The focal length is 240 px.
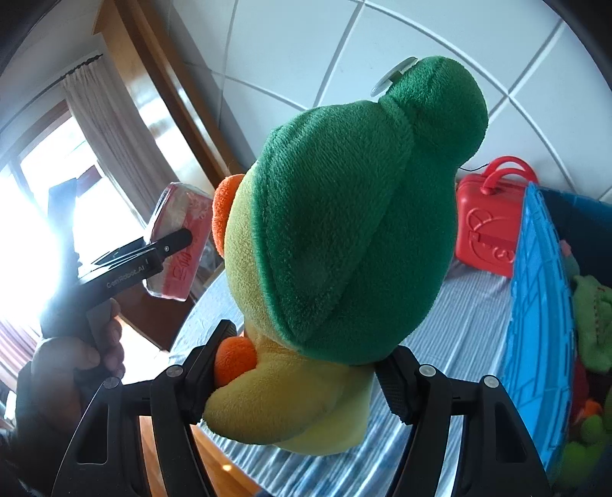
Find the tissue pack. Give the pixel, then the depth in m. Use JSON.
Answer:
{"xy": [191, 265], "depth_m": 0.237}

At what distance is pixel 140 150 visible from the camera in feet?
4.425

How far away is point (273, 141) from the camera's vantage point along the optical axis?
0.064 metres

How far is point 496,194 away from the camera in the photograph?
37.2 centimetres

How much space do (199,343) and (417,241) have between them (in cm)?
81.9

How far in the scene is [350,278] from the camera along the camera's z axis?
0.065m

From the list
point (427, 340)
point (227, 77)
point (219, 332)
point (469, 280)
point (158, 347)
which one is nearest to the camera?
point (219, 332)

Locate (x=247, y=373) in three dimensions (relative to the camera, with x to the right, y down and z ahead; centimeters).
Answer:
(-2.0, 4.0, 7.7)

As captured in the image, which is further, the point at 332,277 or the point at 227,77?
the point at 227,77

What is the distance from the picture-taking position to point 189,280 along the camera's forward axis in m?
0.239

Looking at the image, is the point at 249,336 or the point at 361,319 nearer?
the point at 361,319

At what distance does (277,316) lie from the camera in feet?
0.227

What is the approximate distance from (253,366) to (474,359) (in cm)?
50.4

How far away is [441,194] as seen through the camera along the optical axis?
60mm

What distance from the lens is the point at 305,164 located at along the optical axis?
0.059 m

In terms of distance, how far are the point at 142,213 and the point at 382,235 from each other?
1.864m

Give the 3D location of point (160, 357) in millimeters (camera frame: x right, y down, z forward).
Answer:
(-1354, 919, 1839)

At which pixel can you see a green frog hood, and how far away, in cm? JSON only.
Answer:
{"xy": [344, 237], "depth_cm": 6.1}

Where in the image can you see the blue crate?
(536, 329)

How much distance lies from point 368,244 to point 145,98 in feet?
4.289
